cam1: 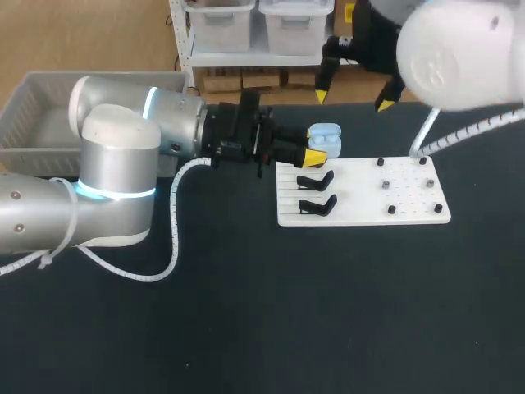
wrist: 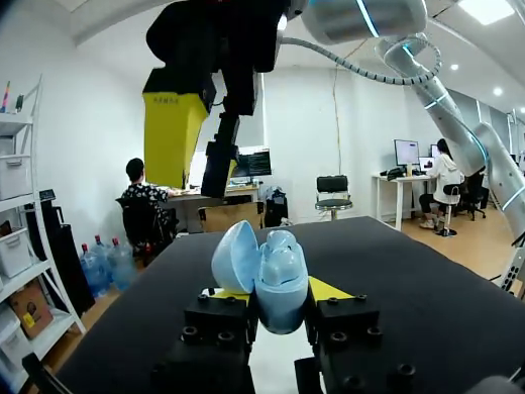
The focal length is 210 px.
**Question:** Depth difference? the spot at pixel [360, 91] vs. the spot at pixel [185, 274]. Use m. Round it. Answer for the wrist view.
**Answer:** That's about 2.1 meters.

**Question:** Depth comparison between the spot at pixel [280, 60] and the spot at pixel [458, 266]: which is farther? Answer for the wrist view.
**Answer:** The spot at pixel [280, 60] is deeper.

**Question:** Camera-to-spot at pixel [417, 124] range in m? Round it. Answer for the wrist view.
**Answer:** Roughly 2.5 meters from the viewpoint.

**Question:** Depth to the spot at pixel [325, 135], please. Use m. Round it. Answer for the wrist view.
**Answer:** Estimated at 2.7 meters.

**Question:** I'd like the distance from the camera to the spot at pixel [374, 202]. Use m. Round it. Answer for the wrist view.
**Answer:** I'd estimate 2.7 meters.

